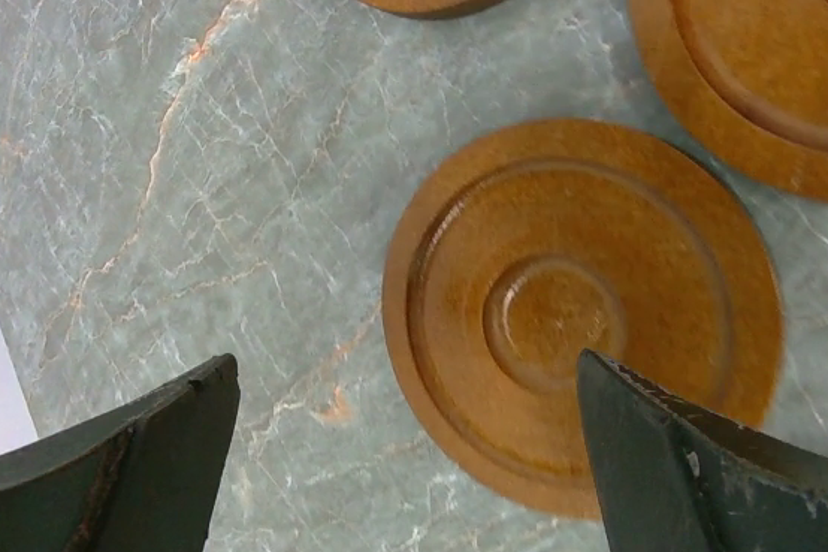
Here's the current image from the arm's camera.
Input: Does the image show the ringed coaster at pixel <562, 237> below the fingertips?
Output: no
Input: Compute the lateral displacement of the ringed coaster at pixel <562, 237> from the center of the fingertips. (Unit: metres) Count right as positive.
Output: 0.041
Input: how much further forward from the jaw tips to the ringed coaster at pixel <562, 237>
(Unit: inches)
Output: 1.2
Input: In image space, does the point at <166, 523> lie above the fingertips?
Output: no
